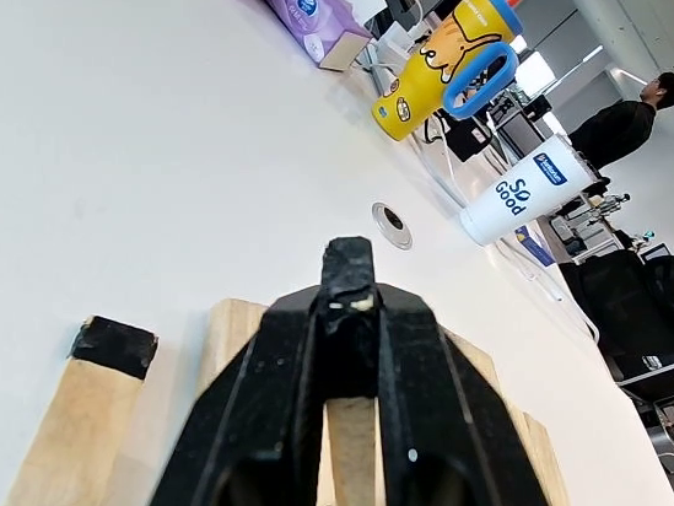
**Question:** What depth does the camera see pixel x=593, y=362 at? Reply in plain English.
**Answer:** That's 62.8 cm.

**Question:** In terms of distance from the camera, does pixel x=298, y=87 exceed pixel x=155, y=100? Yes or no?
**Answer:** yes

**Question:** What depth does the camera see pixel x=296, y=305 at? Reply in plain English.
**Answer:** It's about 8.4 cm away.

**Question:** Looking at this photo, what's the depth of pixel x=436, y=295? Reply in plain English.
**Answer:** Depth: 36.4 cm.

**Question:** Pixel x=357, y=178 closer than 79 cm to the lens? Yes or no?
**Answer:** yes

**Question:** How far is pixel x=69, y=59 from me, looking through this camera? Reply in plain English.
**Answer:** Depth: 21.0 cm.

